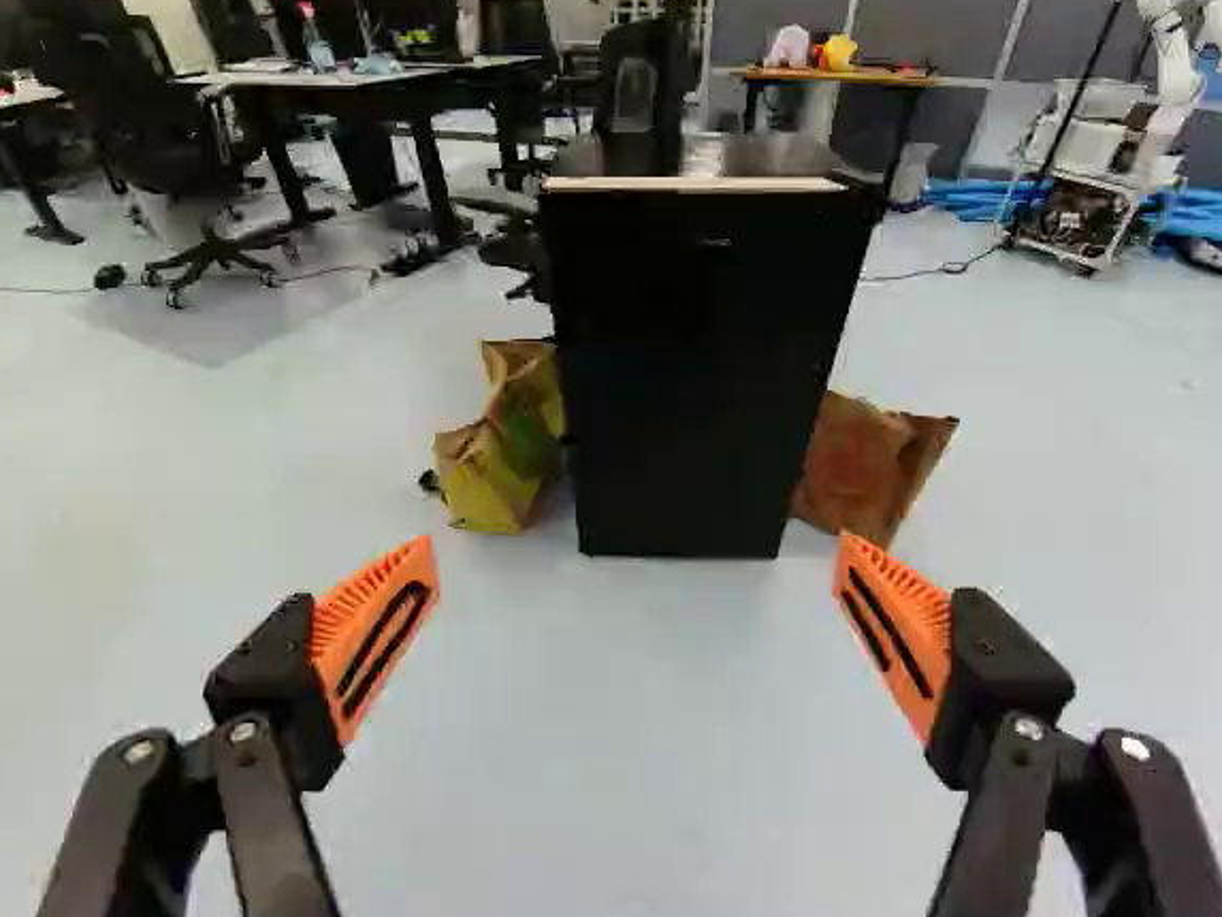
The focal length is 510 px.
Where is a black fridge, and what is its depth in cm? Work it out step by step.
Pixel: (696, 376)
Edges: (561, 364), (830, 372)
Apparent size = sqrt((830 - 561)^2 + (372 - 364)^2) = 269 px
Physical size ≈ 44.2 cm
Depth = focal length * physical size / apparent size = 510 * 44.2 / 269 = 83.8 cm
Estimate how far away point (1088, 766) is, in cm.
10.1
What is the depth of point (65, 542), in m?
1.19
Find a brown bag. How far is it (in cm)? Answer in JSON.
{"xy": [858, 463], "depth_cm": 114.6}
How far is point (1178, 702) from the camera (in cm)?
93.0
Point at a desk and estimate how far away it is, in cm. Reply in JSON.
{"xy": [883, 77], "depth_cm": 251.0}
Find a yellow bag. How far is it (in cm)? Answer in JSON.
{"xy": [500, 455], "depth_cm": 117.1}
